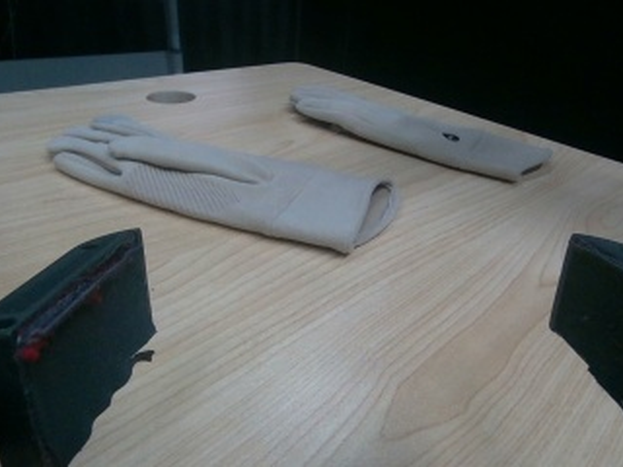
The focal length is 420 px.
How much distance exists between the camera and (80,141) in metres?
0.301

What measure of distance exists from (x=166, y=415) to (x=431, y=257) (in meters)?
0.154

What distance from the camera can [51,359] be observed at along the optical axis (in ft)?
0.204

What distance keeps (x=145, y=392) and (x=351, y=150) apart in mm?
257

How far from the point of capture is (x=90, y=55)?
4.853 ft

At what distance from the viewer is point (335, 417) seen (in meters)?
0.144

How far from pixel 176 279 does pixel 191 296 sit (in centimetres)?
1.5

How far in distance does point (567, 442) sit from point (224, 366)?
0.123m

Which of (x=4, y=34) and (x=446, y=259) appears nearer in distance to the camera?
(x=446, y=259)

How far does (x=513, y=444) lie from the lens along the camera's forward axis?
0.142 metres

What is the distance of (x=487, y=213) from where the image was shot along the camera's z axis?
0.279 metres

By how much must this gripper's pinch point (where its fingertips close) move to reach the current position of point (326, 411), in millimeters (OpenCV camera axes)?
(-5, 55, 33)

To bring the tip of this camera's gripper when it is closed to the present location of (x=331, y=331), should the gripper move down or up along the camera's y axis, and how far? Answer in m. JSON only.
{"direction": "down", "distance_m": 0.035}

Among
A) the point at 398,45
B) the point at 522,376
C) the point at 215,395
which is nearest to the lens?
the point at 215,395

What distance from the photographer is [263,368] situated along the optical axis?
0.159 meters

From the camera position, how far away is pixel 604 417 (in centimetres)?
15.4

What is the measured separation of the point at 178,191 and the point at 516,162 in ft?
0.847

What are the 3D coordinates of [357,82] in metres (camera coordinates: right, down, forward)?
(0.061, -0.201, 0.559)

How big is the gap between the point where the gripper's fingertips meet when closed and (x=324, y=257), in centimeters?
11.1

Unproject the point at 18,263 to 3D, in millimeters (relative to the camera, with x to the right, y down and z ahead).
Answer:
(-139, 14, 198)

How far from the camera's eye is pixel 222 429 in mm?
137

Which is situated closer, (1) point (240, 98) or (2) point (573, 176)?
(2) point (573, 176)

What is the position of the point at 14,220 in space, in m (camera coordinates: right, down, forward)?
(-0.162, -0.007, 0.228)

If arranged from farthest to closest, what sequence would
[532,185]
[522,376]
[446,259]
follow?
[532,185], [446,259], [522,376]

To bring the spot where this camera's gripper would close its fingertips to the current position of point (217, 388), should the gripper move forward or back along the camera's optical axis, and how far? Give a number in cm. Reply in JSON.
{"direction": "forward", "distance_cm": 3.7}

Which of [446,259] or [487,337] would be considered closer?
[487,337]

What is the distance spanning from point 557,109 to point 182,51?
143.3 centimetres
